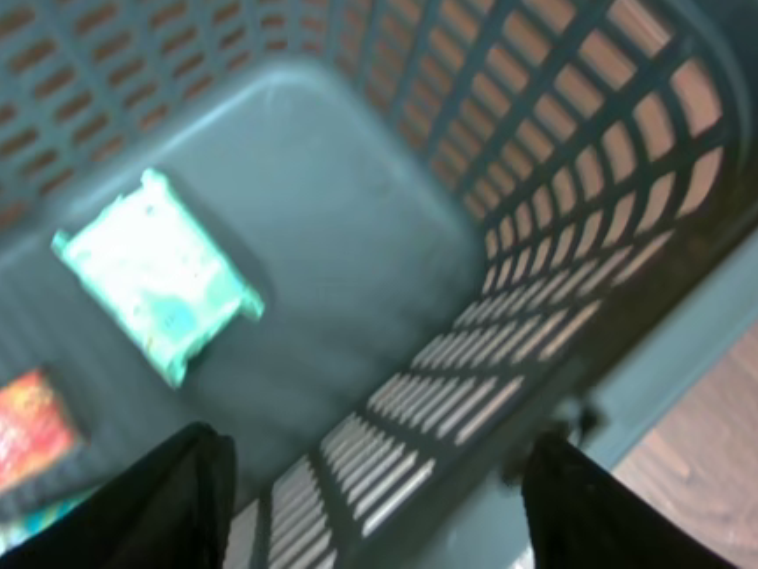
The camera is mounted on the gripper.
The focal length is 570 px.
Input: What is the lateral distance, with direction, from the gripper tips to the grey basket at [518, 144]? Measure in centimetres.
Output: 7.8 cm right.
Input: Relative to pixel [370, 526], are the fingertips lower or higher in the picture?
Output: Higher.
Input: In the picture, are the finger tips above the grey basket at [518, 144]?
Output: No.
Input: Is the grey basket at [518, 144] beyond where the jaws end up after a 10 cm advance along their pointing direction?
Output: yes
